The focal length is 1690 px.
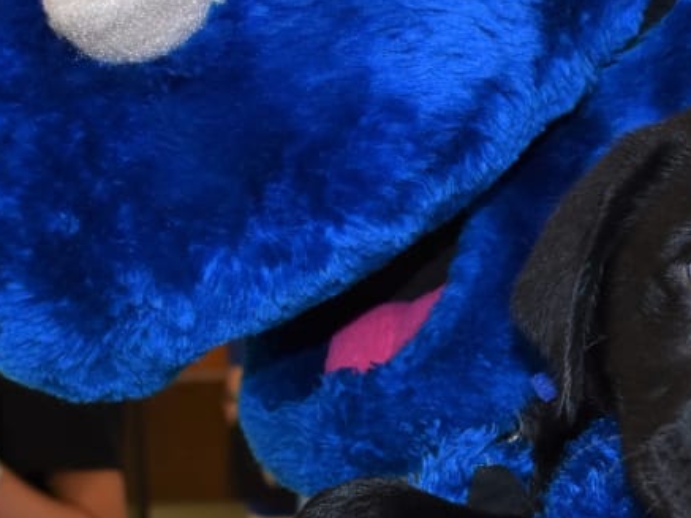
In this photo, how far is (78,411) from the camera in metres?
2.49

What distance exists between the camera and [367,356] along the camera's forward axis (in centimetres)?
105

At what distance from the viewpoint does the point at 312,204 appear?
0.90 meters

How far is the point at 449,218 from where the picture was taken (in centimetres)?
99

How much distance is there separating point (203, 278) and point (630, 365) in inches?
9.4

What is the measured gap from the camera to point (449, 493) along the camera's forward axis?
1005 mm

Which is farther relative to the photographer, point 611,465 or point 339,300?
point 339,300

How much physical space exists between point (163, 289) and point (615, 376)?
25 centimetres

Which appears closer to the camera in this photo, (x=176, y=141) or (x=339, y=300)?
(x=176, y=141)

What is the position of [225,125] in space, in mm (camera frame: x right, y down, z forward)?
(-60, -69, 901)

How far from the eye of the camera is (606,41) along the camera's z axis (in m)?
0.94

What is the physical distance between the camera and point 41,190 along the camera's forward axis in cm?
91

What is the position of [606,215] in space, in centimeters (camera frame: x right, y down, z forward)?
(14, -2, 91)

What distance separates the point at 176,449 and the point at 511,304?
1108cm

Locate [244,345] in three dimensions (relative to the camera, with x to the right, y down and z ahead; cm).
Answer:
(-7, 6, 119)

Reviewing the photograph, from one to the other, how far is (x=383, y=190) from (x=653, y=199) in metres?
0.15

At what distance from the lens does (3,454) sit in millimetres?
2549

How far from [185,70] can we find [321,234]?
0.11m

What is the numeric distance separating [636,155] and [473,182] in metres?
0.09

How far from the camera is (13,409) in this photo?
2548 mm
